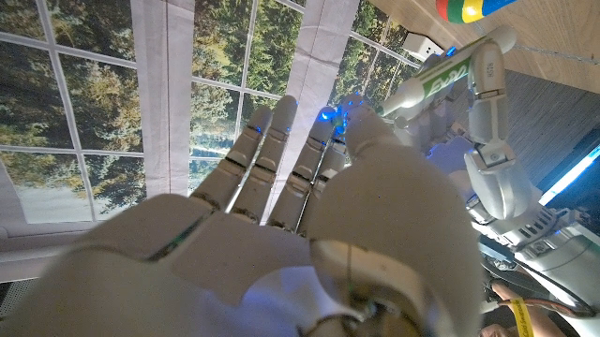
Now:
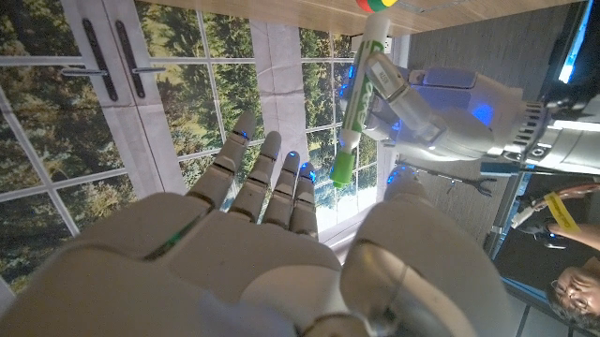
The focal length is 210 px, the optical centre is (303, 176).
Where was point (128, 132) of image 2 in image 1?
[150, 27]
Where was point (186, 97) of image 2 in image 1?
[220, 17]
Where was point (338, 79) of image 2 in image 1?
[378, 70]
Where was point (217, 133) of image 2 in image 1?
[240, 70]
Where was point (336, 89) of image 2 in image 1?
[371, 79]
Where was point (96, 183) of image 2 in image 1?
[101, 65]
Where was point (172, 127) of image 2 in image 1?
[197, 43]
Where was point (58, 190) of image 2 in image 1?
[60, 54]
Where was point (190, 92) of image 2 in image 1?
[227, 13]
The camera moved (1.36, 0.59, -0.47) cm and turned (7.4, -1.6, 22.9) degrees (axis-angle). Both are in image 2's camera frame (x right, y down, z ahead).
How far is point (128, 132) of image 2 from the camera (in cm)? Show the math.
Match in image 1: (150, 27)
Lens distortion: small, but non-square pixels can throw off triangulation
Depth ≈ 43.3 cm
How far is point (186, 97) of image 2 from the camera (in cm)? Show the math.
Match in image 1: (220, 17)
Lens distortion: small, but non-square pixels can throw off triangulation
Depth ≈ 47.4 cm
